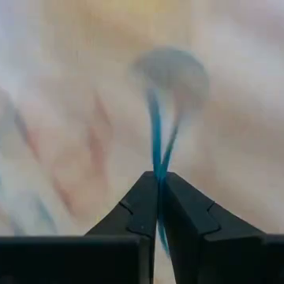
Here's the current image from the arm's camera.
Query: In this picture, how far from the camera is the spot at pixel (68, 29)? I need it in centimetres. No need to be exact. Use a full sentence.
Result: The camera sees the spot at pixel (68, 29) at a depth of 24 cm.
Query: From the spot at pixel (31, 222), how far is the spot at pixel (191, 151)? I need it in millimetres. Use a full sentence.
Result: The spot at pixel (191, 151) lies at a distance from the spot at pixel (31, 222) of about 153 mm.
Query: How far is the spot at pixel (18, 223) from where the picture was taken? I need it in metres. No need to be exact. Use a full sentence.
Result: The spot at pixel (18, 223) sits 0.23 m from the camera.
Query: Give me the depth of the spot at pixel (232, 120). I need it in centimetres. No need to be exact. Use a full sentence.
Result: The depth of the spot at pixel (232, 120) is 20 cm.
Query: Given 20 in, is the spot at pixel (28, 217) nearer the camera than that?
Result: yes
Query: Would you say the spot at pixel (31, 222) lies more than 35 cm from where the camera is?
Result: no
